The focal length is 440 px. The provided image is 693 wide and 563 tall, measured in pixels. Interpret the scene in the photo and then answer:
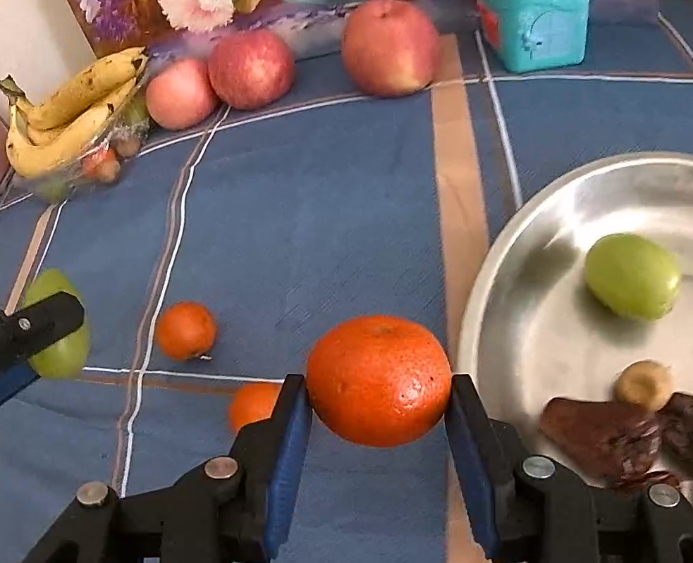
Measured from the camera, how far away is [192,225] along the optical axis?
30.8 centimetres

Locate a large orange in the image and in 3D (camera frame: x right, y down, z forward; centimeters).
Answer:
(380, 380), at (0.8, 2.4, 10.3)

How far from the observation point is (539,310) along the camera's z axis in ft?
0.647

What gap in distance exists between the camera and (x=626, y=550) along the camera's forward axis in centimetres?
6.0

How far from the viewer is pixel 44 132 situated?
386 mm

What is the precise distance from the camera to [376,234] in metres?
0.250

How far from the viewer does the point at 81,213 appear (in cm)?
37.8

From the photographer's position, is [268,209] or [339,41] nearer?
[268,209]

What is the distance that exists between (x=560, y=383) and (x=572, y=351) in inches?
0.68

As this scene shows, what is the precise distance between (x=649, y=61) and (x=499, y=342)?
0.290 meters

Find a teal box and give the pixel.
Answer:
[535, 14]

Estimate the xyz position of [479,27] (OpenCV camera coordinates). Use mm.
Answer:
(119, -234, 335)

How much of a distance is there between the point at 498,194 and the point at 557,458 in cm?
14.7

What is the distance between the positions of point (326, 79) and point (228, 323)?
0.757 ft

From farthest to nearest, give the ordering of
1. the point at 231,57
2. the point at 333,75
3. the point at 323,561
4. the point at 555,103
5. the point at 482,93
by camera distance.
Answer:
the point at 333,75
the point at 231,57
the point at 482,93
the point at 555,103
the point at 323,561

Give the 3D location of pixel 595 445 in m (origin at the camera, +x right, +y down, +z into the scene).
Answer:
(0.097, 0.066, 0.142)

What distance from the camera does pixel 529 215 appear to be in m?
0.194

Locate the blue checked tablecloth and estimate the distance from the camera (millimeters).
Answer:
(306, 229), 270 millimeters

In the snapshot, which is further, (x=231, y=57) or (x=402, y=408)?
(x=231, y=57)

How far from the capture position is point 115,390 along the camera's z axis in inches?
10.15
